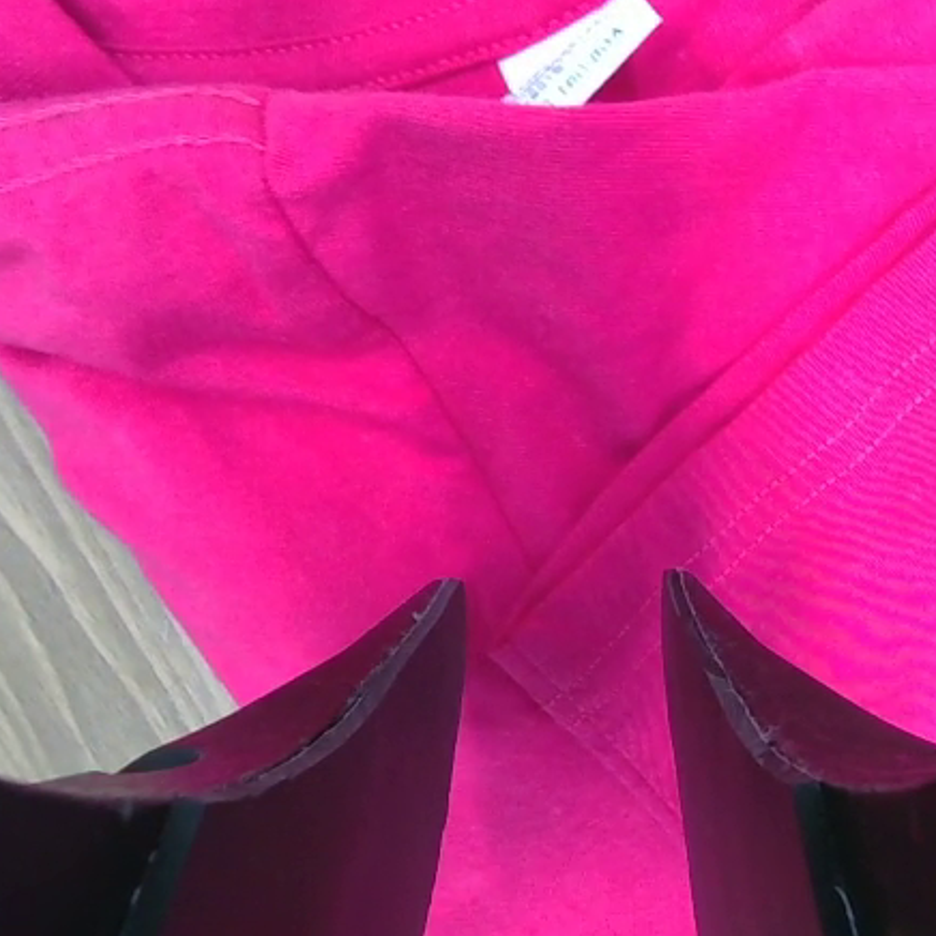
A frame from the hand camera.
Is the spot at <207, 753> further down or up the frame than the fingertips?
The spot at <207, 753> is further down in the frame.

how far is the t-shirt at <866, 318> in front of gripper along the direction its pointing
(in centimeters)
I'd say 3.2 centimeters.

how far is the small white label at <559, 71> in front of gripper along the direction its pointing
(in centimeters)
I'd say 6.0 centimeters.

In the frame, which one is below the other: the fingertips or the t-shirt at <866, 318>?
In the frame, the fingertips are below the t-shirt at <866, 318>.

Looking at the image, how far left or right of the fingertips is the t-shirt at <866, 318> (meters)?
Something like 0.052 meters right.

